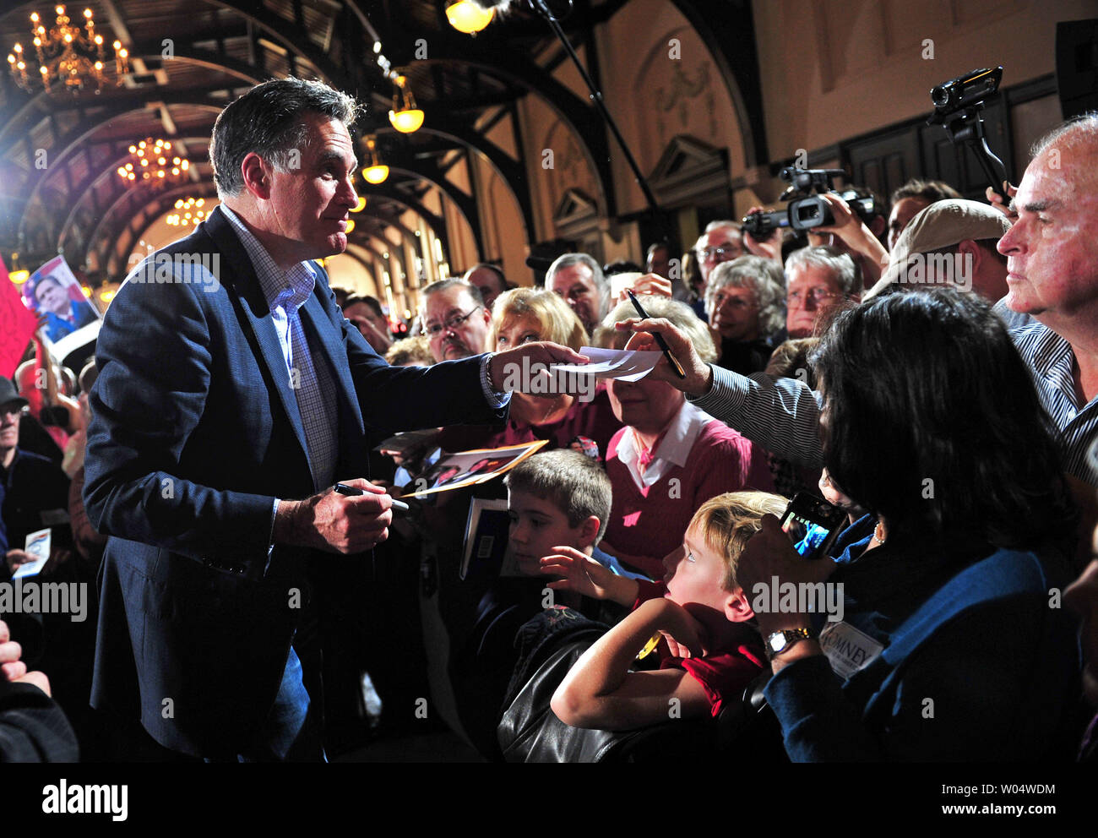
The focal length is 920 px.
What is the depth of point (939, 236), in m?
2.170
